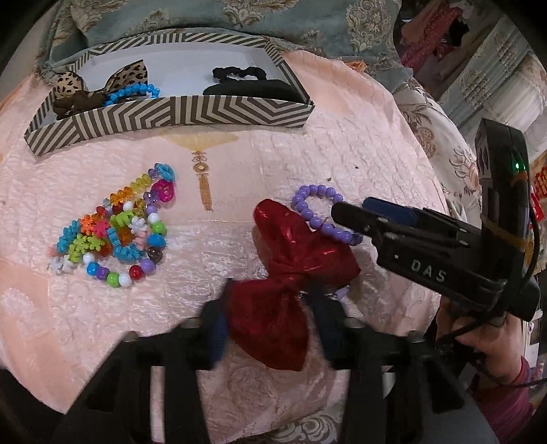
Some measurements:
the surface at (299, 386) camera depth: 11.4 cm.
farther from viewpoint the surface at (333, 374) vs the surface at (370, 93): The surface at (370, 93).
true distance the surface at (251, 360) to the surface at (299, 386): 4.0 cm.
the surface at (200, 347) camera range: 7.0 cm.
